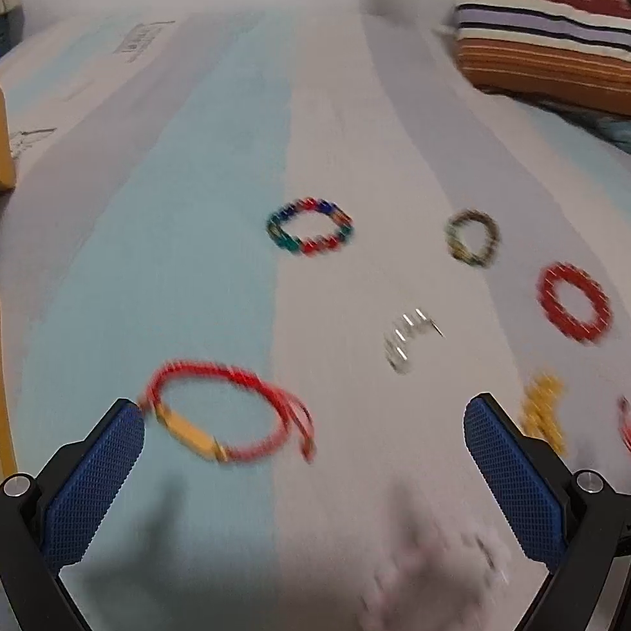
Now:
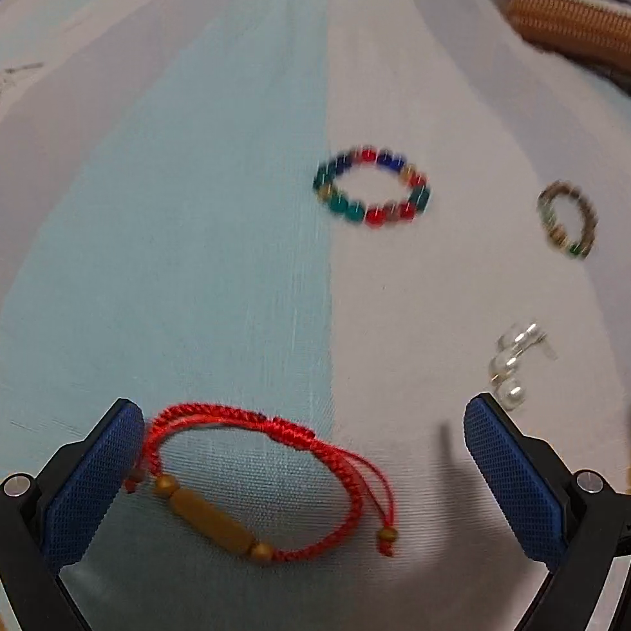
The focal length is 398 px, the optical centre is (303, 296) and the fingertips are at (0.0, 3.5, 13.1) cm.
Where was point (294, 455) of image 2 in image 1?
[245, 393]
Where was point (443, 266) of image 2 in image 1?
[357, 277]
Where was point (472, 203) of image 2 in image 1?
[388, 232]
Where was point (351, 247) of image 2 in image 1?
[291, 268]
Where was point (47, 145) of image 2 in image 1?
[69, 199]
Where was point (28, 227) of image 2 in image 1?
[61, 259]
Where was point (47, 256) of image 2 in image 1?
[78, 278]
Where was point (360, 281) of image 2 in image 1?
[295, 289]
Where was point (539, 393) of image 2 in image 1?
[427, 357]
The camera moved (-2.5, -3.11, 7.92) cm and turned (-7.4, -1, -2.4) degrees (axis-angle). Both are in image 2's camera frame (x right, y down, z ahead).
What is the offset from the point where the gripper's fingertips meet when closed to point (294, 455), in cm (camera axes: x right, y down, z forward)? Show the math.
Match in image 1: (245, 393)
Lens distortion: small
With the camera's turn undone = (245, 393) rotated by (7.4, 1, 2.4) degrees = (250, 337)
Parallax in y = 337 - 455 = -118 px
Pixels from centre = 337 - 296 = 41 px
Depth = (focal length × move down - pixels from centre × move ahead) / parallax = (398 × (-3.11) - 41 × 7.92) / (-118) = (-1237.78 - 324.72) / (-118) = -1562.5 / (-118) = 13.2 cm
Right of the camera ≈ -0.3 cm
Down from the camera ≈ 5.6 cm
From the fingertips = (right, down, depth) - fingertips = (-0.3, 5.6, 13.2) - (0.0, 3.5, 13.1) = (-0.3, 2.1, 0.1) cm
Would closing now pinch that exact spot? no
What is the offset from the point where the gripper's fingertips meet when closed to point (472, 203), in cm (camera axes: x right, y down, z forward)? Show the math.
Match in image 1: (388, 232)
Lens distortion: too large to triangulate
Depth ≈ 21.2 cm
Right of the camera ≈ 9.9 cm
Down from the camera ≈ -5.4 cm
From the fingertips = (right, down, depth) - fingertips = (9.9, -5.4, 21.2) - (0.0, 3.5, 13.1) = (9.9, -8.9, 8.1) cm
Would closing now pinch that exact spot? no
